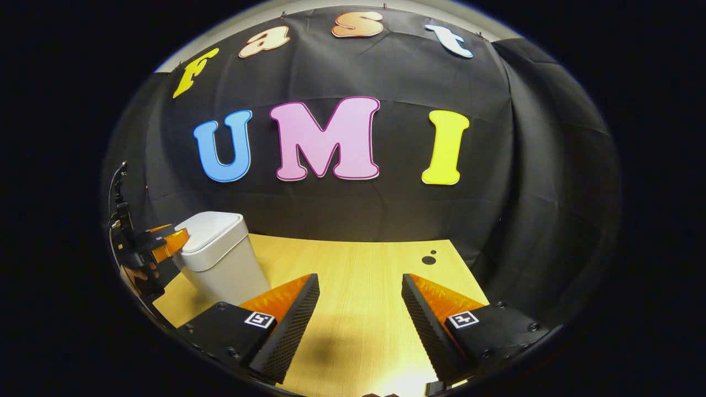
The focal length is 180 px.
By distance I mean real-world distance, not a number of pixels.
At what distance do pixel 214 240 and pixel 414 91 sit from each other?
2.391 ft

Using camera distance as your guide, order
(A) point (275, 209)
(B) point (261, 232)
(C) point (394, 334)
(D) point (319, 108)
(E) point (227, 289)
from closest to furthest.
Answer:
(E) point (227, 289)
(C) point (394, 334)
(D) point (319, 108)
(A) point (275, 209)
(B) point (261, 232)

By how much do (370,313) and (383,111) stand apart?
0.691m

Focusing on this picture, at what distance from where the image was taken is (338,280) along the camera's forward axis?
1.772 ft

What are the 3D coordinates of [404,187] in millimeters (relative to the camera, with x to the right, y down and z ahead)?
(176, -64, 616)

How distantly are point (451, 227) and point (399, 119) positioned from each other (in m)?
0.563

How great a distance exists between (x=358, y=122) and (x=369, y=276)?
22.92 inches

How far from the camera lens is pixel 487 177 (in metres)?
0.585

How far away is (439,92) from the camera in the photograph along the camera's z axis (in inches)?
17.55

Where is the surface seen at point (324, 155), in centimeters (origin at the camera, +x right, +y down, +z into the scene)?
(-10.2, -17.7, 55.1)

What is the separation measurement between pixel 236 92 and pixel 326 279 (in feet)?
2.786

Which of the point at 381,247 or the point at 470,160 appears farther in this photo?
the point at 381,247

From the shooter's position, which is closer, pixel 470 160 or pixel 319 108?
pixel 319 108

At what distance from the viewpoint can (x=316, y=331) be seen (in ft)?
1.108

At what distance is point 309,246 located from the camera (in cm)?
72.2

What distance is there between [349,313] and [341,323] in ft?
0.151

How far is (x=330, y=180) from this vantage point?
1.970 feet

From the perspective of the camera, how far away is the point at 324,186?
0.613 metres

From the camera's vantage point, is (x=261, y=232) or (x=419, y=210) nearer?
(x=419, y=210)

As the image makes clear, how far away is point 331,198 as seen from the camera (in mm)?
641

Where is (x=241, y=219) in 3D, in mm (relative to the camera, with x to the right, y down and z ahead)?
(-277, 43, 362)

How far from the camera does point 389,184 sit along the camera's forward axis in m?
0.609

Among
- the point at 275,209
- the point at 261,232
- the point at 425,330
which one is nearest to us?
the point at 425,330
